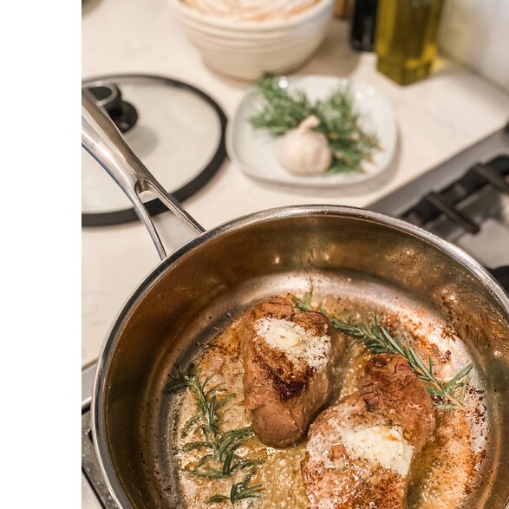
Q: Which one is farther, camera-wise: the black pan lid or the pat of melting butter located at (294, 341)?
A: the black pan lid
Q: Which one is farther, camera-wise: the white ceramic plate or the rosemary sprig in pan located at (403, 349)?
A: the white ceramic plate
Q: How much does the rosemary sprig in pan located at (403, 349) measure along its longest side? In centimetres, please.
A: 13.1 cm
